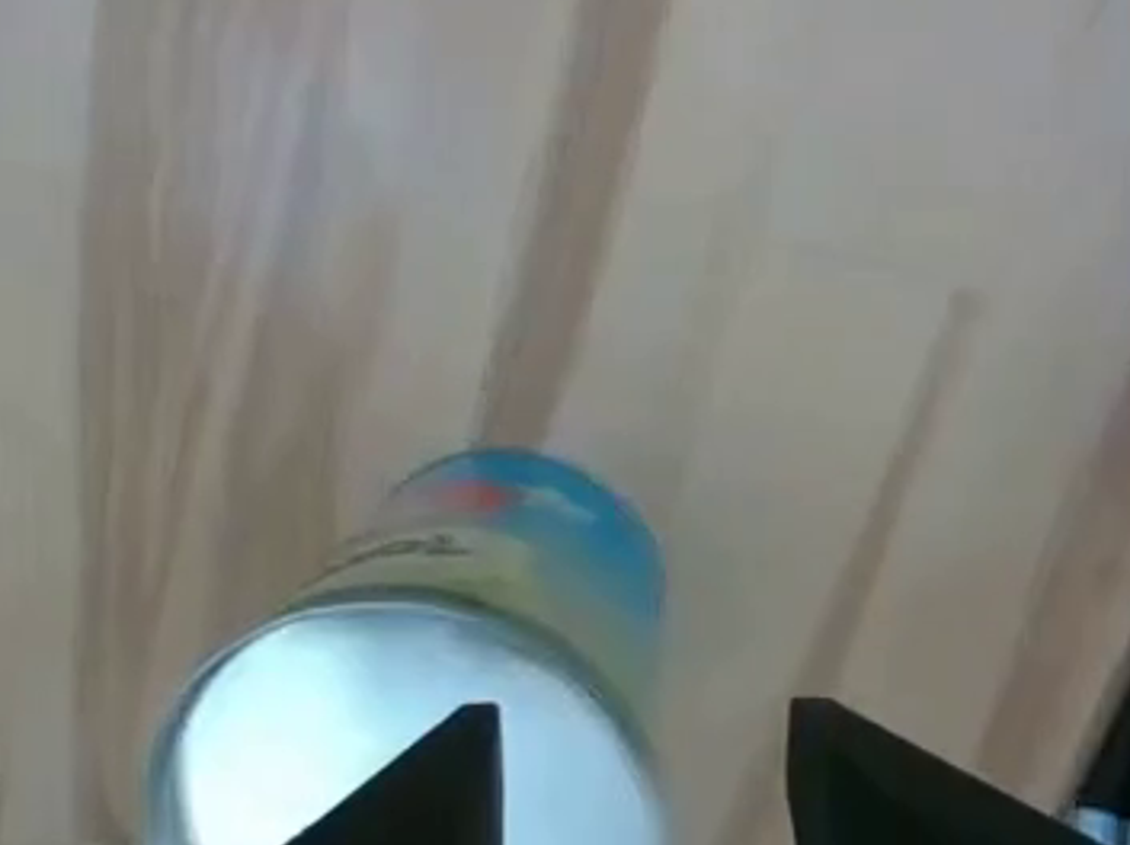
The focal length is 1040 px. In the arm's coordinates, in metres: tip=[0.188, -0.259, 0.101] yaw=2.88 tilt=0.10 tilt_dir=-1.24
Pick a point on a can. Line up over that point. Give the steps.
Can: at (484, 603)
Going straight down, the gripper lands at: (637, 639)
Offset right in the image ≈ -0.020 m
Offset up in the image ≈ 0.009 m
Image right, in the arm's axes = (cos(yaw), sin(yaw)) = (cos(2.88), sin(2.88)) = (-0.966, 0.259)
Image up, in the arm's axes = (-sin(yaw), cos(yaw)) = (-0.259, -0.966)
Move = offset right × image right + offset up × image up = -0.020 × (-0.966, 0.259) + 0.009 × (-0.259, -0.966) = (0.017, -0.014) m
New position = tip + move = (0.188, -0.259) + (0.017, -0.014) = (0.205, -0.273) m
Distance to move = √(0.017² + (-0.014)²) = 0.022 m
Lined up to begin with (within 0.02 m)? 0.022 ≥ 0.02, so no
